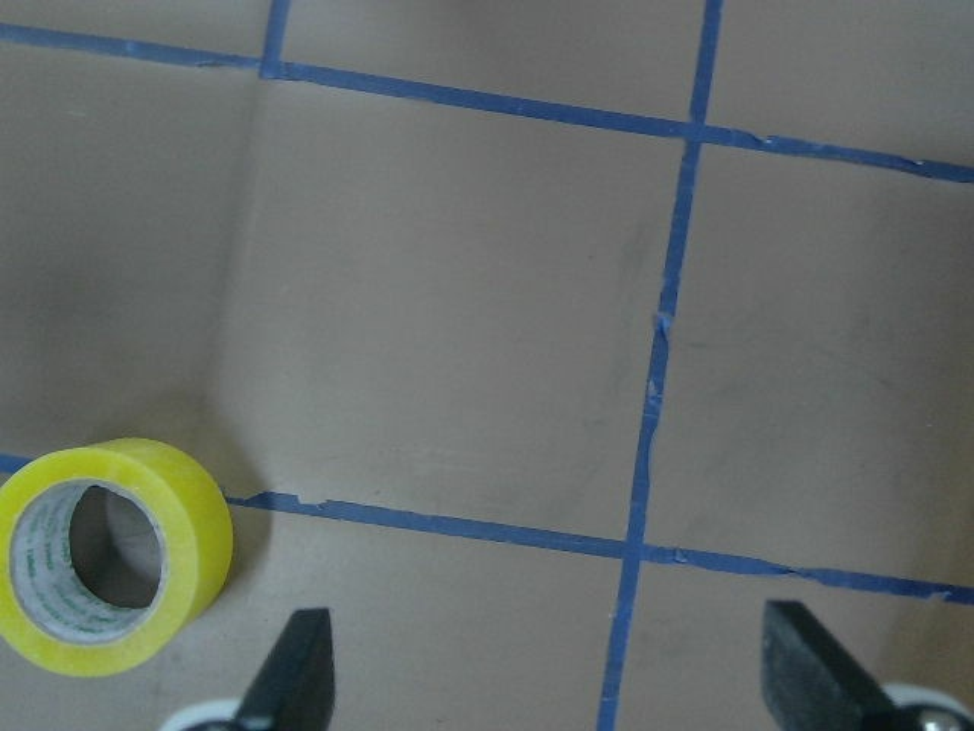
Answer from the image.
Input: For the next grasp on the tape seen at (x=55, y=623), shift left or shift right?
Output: left
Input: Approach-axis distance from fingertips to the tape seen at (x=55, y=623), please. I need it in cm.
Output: 18.9
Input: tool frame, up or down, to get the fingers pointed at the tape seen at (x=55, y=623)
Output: down
